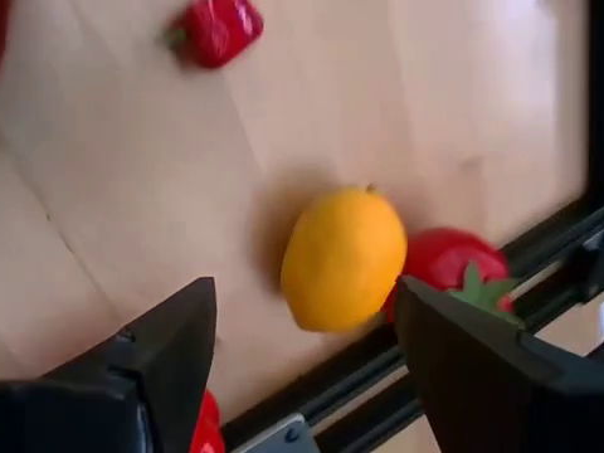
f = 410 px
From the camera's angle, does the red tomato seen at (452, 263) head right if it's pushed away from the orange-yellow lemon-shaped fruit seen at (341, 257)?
yes
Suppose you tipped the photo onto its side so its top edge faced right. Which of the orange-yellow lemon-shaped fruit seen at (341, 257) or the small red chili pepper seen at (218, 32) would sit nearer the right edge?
the small red chili pepper
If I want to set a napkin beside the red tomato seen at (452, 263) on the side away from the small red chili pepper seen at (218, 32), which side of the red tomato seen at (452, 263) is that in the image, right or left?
right
